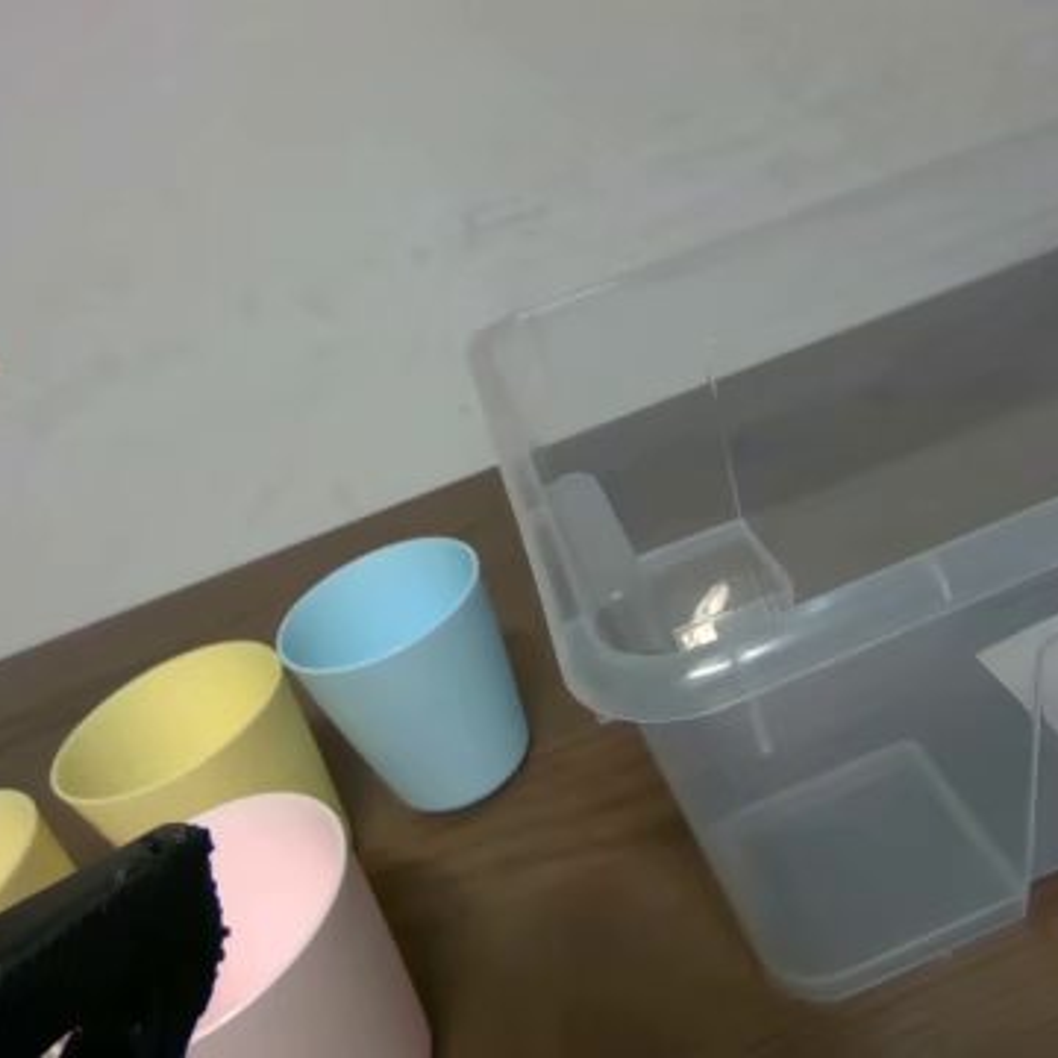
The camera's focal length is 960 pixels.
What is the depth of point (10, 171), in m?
0.489
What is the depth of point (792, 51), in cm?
56.0
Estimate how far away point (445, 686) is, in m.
0.330
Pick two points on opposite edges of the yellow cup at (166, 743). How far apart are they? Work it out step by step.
Physical span ~ 8.2 cm
Edge pixels: (54, 760), (303, 723)
Span in pixels = sqrt((303 - 54)**2 + (760 - 723)**2) = 252 px
